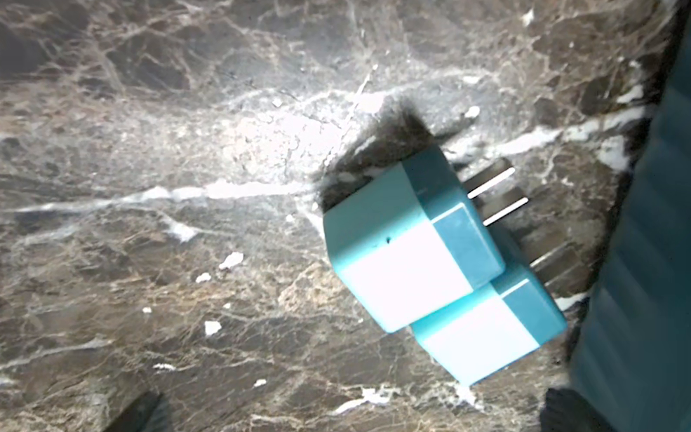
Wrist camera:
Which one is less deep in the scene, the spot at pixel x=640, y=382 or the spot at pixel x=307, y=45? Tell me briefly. The spot at pixel x=307, y=45 is closest.
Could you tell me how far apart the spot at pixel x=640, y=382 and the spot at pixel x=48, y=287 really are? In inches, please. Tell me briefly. Close to 7.9 inches.
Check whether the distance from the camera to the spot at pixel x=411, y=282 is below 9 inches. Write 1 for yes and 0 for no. 1
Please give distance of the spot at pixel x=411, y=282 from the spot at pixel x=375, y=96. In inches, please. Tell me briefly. About 2.1 inches.
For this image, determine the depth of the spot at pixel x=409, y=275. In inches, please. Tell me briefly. 5.7 inches from the camera.
